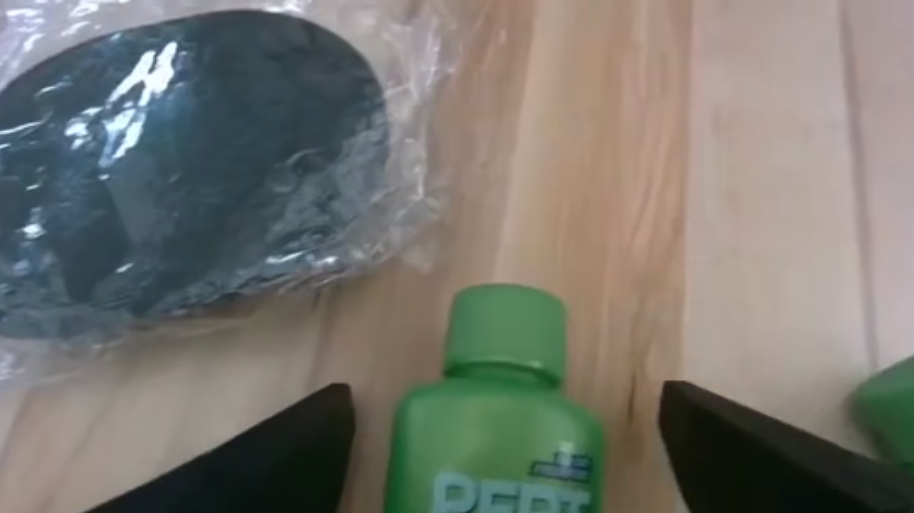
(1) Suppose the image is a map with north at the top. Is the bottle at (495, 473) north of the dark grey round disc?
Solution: No
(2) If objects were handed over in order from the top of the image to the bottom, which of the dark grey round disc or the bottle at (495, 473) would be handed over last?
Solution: The bottle
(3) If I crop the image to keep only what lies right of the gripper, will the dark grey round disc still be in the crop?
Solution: No
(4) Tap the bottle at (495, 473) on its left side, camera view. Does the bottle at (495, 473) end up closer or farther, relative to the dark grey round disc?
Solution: Farther
